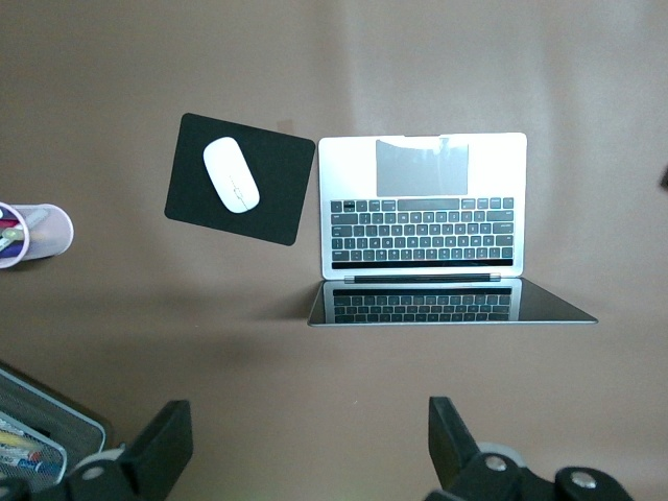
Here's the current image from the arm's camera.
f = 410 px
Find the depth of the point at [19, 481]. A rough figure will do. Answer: The point at [19, 481] is at a depth of 99 millimetres.
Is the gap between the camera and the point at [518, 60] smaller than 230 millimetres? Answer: No.
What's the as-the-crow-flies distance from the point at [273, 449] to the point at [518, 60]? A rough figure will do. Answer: The 3D distance between the point at [273, 449] and the point at [518, 60] comes to 704 millimetres.
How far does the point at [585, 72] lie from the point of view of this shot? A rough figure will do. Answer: The camera's distance to the point at [585, 72] comes out to 576 millimetres.
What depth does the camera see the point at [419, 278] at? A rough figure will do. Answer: The point at [419, 278] lies at roughly 608 millimetres from the camera.
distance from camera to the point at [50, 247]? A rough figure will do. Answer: The camera's distance to the point at [50, 247] comes out to 595 millimetres.
